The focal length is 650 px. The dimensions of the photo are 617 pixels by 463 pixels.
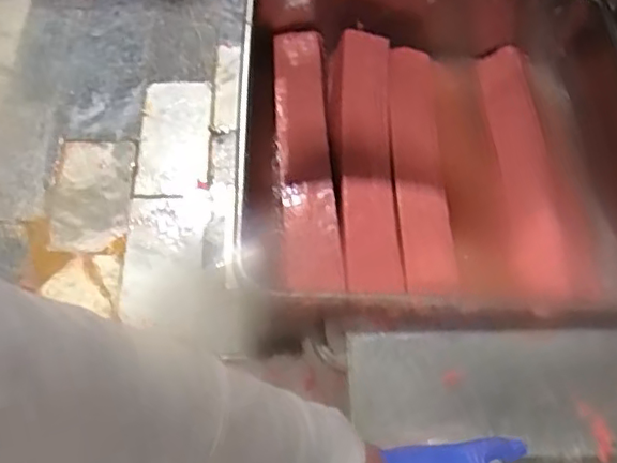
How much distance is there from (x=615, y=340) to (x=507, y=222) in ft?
1.719

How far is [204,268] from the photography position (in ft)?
5.496

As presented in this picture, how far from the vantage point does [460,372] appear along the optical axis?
2.427ft

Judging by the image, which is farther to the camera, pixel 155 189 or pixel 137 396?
pixel 155 189

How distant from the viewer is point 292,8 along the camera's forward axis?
1301 millimetres

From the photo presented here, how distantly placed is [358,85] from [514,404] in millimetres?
730

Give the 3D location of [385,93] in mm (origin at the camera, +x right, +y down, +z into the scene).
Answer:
(143, -258, 1230)

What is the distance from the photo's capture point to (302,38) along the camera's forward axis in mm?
1323

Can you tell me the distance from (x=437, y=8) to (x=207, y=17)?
1.004 meters

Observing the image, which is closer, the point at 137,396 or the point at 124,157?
the point at 137,396

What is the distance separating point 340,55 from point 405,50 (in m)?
0.130

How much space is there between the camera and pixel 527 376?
72.8 cm

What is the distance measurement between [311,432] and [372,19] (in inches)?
42.02

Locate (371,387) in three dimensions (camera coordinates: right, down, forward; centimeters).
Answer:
(7.0, 17.6, 73.8)

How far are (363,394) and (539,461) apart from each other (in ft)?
0.632

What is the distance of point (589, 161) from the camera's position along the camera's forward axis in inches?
54.00

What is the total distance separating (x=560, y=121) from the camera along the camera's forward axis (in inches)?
55.10

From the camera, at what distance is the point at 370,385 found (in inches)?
29.07

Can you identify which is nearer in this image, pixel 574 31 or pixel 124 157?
pixel 574 31

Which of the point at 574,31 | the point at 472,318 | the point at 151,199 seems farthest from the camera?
the point at 151,199

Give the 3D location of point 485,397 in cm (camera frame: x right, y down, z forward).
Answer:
(19.4, 18.1, 71.9)

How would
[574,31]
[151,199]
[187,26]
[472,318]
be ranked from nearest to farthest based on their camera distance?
[472,318]
[574,31]
[151,199]
[187,26]

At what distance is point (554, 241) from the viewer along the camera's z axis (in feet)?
4.090
